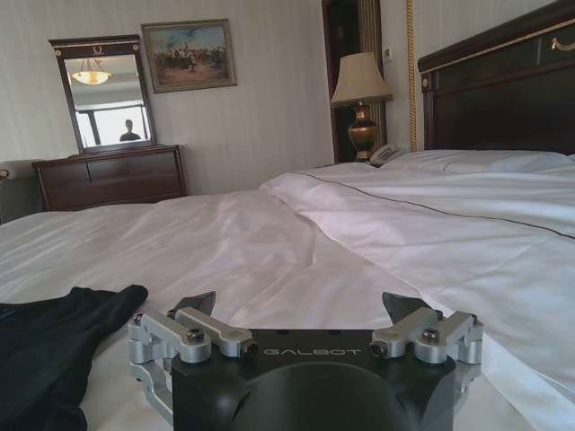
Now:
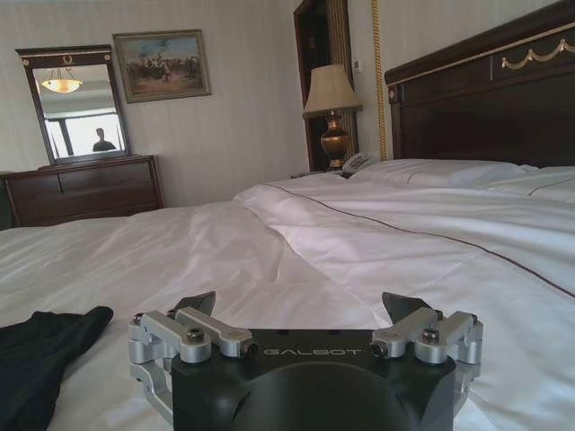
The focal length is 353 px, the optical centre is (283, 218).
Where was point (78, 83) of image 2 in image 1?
[107, 75]
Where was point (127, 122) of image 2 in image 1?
[153, 112]
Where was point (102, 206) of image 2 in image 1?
[129, 194]
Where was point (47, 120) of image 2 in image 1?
[77, 112]
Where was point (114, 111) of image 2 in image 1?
[142, 103]
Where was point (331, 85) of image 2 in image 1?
[360, 74]
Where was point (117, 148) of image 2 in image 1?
[144, 139]
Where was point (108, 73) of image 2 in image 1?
[136, 63]
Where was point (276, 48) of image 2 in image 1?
[303, 38]
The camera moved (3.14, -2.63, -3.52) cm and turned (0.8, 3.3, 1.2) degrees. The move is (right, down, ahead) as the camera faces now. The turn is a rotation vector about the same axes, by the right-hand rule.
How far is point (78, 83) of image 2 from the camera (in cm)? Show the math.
Match in image 1: (107, 75)
Lens distortion: small
Without the rotation = (107, 75) rotated by (-0.8, -3.3, -1.2) degrees = (79, 80)
Shift in y = 80 − 83 = -3 px, too small to triangulate
Depth ≈ 314.8 cm
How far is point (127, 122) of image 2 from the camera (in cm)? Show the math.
Match in image 1: (153, 112)
Lens distortion: small
Without the rotation = (153, 112) rotated by (-0.8, -3.3, -1.2) degrees = (128, 118)
Shift in y = 118 − 122 = -4 px, too small to triangulate
Depth ≈ 336.0 cm
